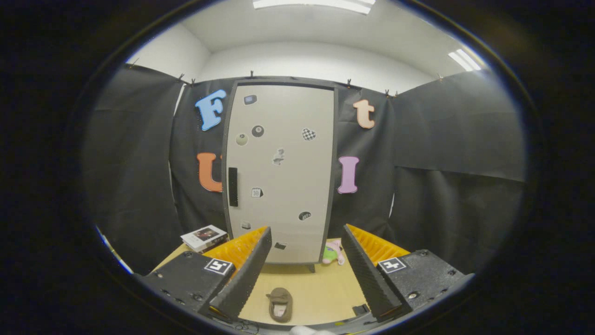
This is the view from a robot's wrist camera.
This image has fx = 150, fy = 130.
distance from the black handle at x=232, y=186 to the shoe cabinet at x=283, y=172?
About 18.3 centimetres
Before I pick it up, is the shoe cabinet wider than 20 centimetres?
Yes
